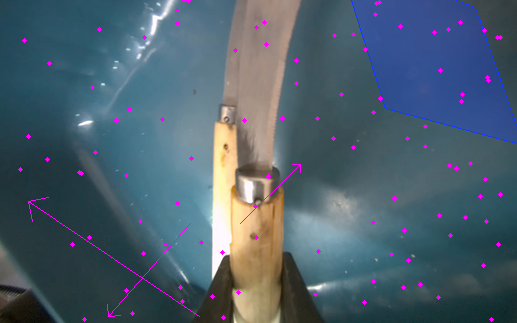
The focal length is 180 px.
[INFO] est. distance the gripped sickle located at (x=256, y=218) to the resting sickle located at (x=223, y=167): 1.4 inches.
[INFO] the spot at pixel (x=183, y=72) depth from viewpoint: 4.5 inches.
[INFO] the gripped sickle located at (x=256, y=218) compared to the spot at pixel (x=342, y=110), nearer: The gripped sickle located at (x=256, y=218).
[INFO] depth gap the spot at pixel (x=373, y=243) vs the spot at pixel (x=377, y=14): 1.3 inches.
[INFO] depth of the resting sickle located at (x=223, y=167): 3.6 inches.
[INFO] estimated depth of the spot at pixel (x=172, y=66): 4.5 inches.
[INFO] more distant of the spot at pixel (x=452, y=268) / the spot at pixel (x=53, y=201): The spot at pixel (x=53, y=201).
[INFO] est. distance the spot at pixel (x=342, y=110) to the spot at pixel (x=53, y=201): 8.3 inches.
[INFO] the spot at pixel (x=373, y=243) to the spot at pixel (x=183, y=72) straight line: 6.1 inches.
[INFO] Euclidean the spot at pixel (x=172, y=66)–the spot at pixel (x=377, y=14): 4.5 inches.
